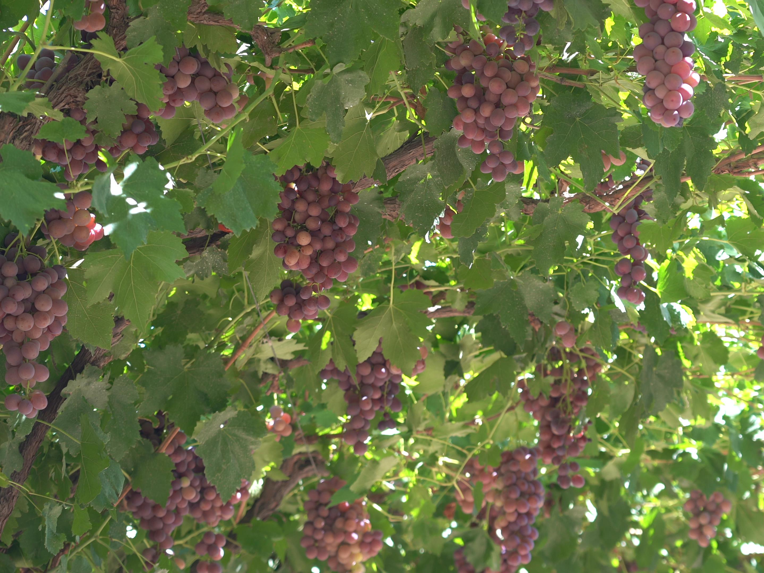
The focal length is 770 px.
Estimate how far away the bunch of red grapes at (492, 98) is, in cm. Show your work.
Edge pixels: (487, 34), (502, 181)
Real size ≈ 33.8 cm
Apparent size = √((502 − 487)² + (181 − 34)²) = 148 px
Depth = focal length × real size / apparent size = 770 × 33.8 / 148 = 175.9 cm
